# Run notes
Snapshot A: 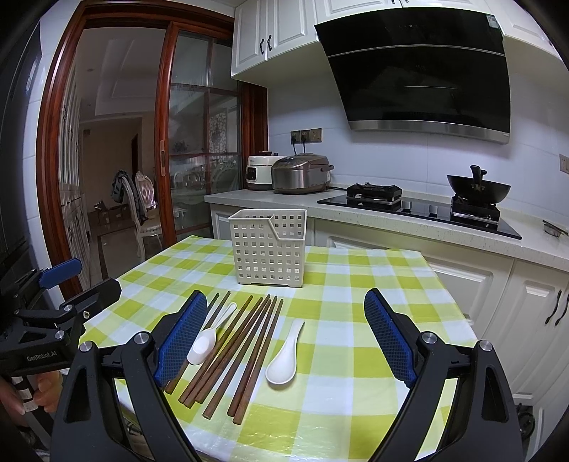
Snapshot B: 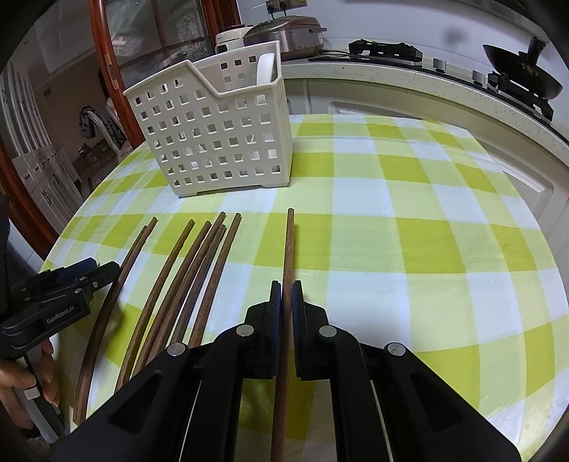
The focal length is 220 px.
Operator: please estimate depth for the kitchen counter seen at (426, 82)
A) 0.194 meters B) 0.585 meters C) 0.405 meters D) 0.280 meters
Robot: D
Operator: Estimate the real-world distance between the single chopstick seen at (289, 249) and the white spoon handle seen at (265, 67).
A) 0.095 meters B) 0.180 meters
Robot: B
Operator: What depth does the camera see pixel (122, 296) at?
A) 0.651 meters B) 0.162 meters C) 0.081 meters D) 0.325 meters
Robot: B
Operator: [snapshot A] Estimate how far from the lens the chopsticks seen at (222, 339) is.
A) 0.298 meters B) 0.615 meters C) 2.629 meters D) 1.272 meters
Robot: A
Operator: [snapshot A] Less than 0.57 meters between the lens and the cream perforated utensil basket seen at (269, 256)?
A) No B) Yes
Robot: B
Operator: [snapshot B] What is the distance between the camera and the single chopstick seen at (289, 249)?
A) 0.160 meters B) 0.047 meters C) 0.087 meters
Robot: A
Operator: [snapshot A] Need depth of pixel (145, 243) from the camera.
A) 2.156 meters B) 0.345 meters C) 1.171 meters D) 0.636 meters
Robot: A
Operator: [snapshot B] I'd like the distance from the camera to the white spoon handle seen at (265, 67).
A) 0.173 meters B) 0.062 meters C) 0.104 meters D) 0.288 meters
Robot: A
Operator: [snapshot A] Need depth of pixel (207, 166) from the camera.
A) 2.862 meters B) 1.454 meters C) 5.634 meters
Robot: B
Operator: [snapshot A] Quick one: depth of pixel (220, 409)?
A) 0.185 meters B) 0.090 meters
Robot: A
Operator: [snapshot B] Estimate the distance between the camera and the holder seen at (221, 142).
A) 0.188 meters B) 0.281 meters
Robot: A
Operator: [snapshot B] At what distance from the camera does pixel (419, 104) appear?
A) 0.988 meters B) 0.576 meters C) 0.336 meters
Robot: C
